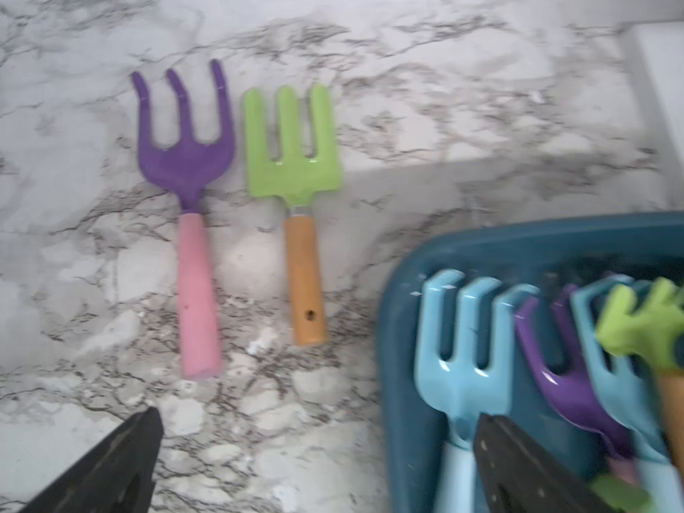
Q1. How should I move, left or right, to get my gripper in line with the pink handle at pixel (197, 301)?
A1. left

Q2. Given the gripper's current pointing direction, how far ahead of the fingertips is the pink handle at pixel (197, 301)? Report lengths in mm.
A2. 111mm

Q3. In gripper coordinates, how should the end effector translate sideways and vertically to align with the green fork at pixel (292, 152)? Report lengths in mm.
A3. 18mm left, then 24mm up

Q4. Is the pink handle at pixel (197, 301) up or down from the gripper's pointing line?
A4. down

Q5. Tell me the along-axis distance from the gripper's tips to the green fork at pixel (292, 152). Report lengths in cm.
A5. 20cm

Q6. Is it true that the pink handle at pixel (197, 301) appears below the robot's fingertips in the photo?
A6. no

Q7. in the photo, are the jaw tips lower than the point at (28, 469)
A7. no

